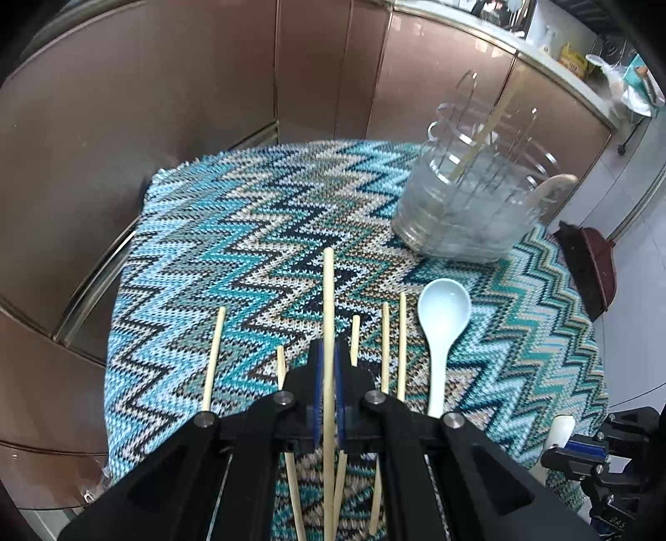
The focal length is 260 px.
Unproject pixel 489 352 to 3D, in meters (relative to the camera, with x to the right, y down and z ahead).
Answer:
(0.147, 0.067, 0.195)

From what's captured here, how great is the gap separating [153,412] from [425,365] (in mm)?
223

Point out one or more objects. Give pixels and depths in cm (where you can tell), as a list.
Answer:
- zigzag cloth (232, 232): 23.6 cm
- wooden chopstick (329, 299): 14.0 cm
- clear wire-ribbed utensil holder (471, 207)
- pale blue spoon (444, 317): 19.6 cm

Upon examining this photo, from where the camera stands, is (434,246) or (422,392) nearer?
(422,392)

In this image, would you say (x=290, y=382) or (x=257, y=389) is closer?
(x=290, y=382)

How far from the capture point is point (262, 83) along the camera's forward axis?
1.135 feet

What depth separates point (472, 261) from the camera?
239mm

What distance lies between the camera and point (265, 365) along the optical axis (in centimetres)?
17.9

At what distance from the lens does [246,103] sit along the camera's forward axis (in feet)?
1.145

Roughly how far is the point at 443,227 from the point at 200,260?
22.1cm

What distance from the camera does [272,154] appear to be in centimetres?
30.1

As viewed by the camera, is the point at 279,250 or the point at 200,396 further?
the point at 279,250

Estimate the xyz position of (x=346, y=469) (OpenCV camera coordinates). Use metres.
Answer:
(0.012, 0.133, 0.144)

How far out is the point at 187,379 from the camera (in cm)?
16.5

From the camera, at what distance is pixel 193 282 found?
20.7 cm

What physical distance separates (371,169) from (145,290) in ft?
0.957

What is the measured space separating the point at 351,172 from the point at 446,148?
15.6cm

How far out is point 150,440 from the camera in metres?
0.134
